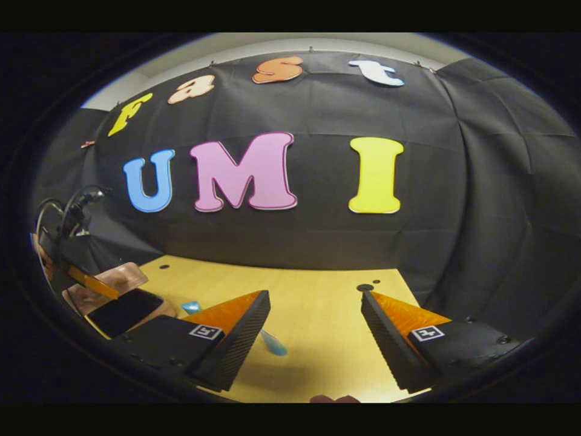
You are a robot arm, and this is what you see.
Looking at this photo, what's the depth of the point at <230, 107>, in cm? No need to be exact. That's 49 cm.
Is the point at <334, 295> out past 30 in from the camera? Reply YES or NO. NO.
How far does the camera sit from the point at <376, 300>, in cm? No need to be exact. 11 cm, roughly.
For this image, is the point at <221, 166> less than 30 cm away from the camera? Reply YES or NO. NO.
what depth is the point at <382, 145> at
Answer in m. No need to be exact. I'd say 0.46 m.
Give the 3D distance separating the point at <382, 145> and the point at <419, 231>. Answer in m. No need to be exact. ~0.36 m
